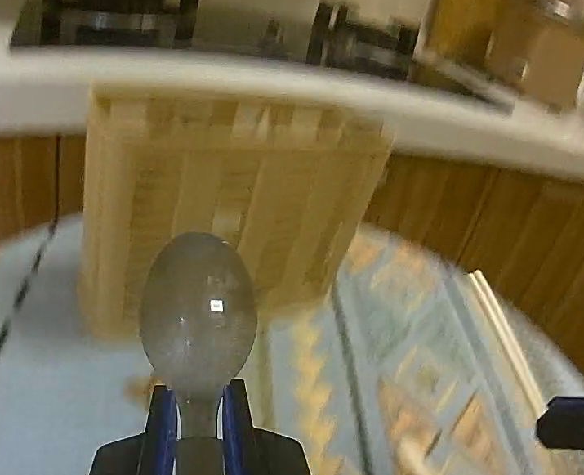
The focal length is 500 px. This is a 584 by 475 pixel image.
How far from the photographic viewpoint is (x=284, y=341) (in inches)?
13.87

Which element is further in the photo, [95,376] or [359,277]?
[359,277]

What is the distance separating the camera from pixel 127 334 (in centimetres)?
30.5

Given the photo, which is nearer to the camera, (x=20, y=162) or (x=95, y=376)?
(x=95, y=376)

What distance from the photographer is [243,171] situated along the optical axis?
0.269m

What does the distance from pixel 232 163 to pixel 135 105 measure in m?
0.078

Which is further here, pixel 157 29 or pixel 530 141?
pixel 530 141

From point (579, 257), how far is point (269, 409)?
0.962 metres

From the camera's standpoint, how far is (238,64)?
0.526 metres

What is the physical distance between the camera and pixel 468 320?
0.444 metres

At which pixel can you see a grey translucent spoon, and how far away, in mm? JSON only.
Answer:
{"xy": [197, 307], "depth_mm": 131}

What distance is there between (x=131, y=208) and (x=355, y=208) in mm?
156

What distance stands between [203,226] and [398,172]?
39.9cm

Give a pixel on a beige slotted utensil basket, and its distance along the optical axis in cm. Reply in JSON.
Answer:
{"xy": [234, 201], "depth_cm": 27.9}

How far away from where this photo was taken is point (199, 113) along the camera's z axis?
0.313 metres

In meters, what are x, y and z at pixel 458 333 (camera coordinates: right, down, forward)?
(0.150, 0.081, 0.422)

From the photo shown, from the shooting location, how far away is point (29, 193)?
436mm

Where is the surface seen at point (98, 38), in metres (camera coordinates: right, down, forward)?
(-0.207, -0.227, 0.500)

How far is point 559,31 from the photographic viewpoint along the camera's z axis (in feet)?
3.102
